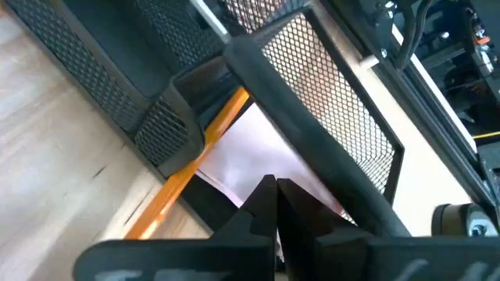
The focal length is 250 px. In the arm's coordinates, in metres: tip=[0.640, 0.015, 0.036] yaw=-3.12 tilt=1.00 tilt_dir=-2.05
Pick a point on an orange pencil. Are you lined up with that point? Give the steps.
Orange pencil: at (176, 183)
Going straight down, the gripper lands at: (237, 199)
Error right in the picture ~ -0.040 m
Error up in the picture ~ -0.003 m
Picture right, in the arm's axes = (cos(yaw), sin(yaw)) = (cos(-3.12), sin(-3.12)) = (-1.000, -0.022)
Picture up, in the arm's axes = (-sin(yaw), cos(yaw)) = (0.022, -1.000)
Move = error right * picture right + error up * picture up = -0.040 * (-1.000, -0.022) + (-0.003) * (0.022, -1.000) = (0.040, 0.004) m
New position = tip + move = (0.640, 0.015) + (0.040, 0.004) = (0.680, 0.019) m
Distance to move = sqrt(0.040**2 + 0.004**2) = 0.040 m
Lined up (within 0.02 m)? 0.040 >= 0.02, so no
